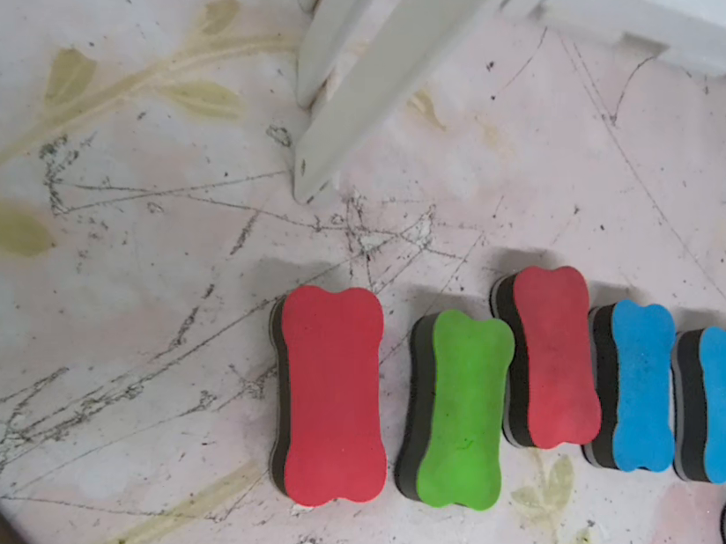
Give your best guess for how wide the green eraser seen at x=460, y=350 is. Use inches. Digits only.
1.4

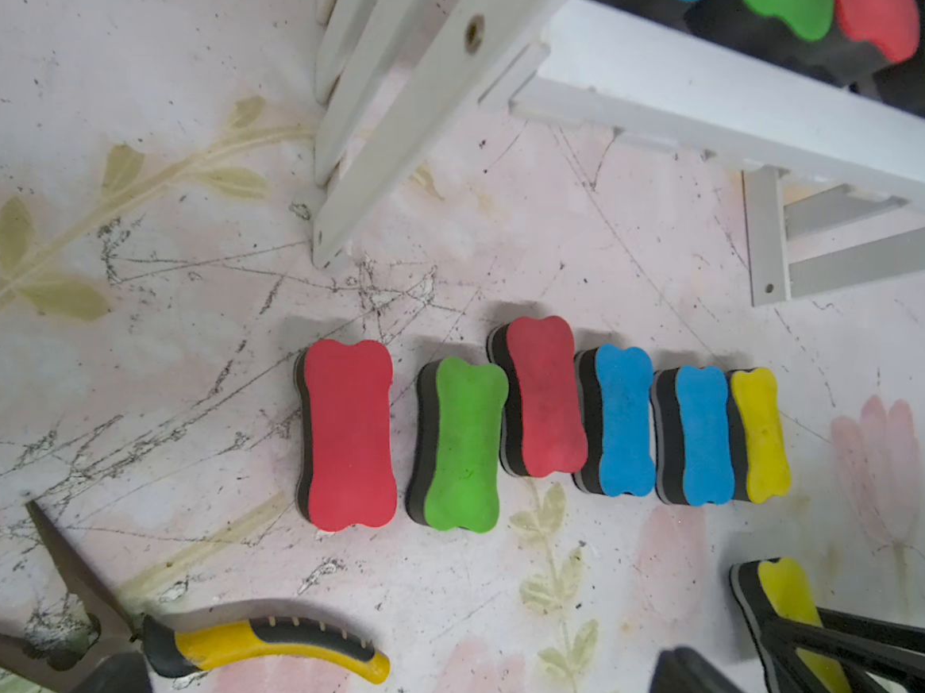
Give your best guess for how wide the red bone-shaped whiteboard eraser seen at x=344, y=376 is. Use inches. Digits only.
1.4

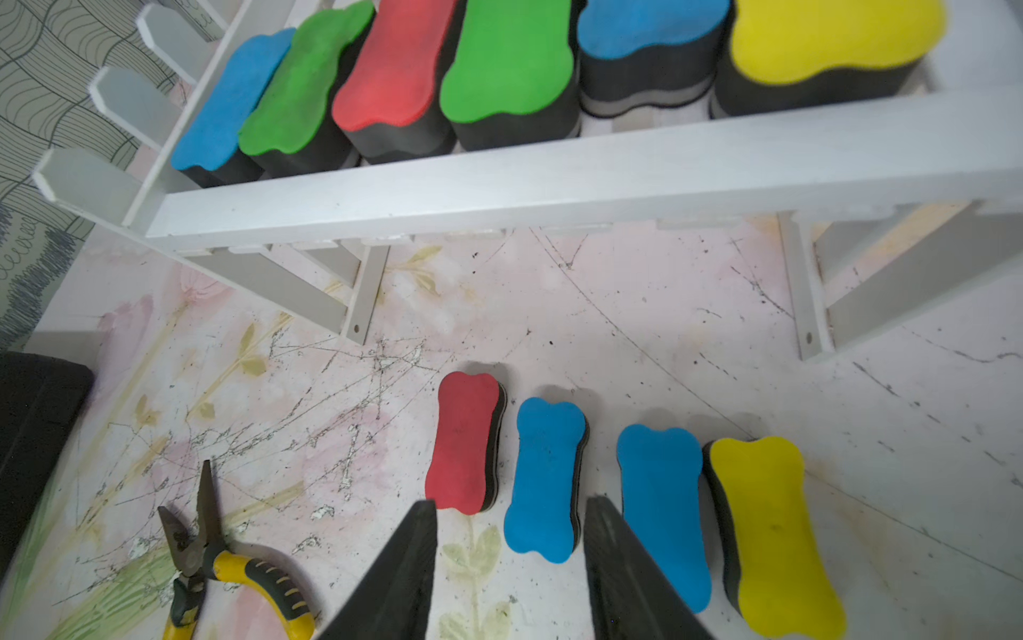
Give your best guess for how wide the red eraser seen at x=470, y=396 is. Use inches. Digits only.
1.4

